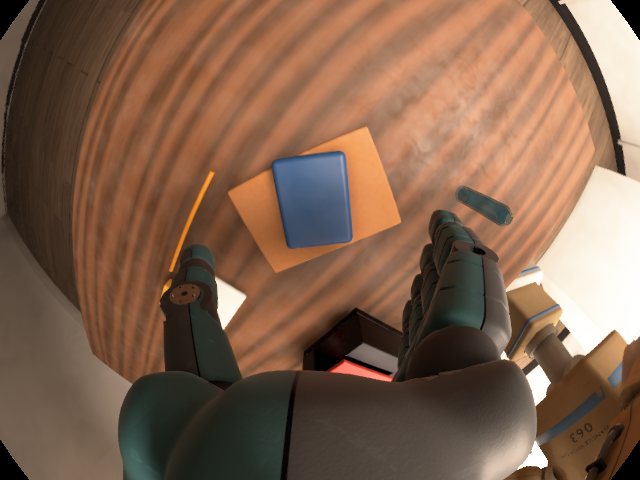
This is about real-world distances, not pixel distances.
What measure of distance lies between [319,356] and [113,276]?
48.5cm

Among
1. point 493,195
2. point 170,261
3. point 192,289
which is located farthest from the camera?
point 170,261

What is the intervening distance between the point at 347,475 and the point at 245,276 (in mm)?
355

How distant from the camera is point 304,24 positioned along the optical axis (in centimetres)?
19.2

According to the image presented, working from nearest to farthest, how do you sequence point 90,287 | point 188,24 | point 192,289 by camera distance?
point 192,289 → point 188,24 → point 90,287

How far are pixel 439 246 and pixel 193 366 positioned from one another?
13.2 centimetres

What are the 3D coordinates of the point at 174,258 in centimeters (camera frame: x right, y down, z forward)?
(-24.3, 3.1, 32.5)

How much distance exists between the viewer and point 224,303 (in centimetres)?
36.0

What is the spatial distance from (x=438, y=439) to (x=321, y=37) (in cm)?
33.2

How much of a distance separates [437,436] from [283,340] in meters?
0.43

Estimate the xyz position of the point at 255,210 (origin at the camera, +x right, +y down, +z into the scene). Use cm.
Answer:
(-8.6, -3.9, 29.2)

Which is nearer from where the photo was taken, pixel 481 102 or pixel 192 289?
pixel 192 289

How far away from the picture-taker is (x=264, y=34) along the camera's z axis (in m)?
0.20

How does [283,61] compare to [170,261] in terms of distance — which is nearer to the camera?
[283,61]

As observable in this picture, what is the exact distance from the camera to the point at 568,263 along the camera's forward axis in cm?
97.0

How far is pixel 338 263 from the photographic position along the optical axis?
336mm

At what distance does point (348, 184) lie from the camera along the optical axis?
267 mm

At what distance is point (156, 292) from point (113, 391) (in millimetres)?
2679

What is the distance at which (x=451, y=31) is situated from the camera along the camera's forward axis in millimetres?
182

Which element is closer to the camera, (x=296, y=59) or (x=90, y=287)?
(x=296, y=59)

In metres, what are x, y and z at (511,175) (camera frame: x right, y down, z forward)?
(0.315, -0.106, 0.270)

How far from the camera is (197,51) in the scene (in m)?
0.20

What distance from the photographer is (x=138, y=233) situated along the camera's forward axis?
313 millimetres
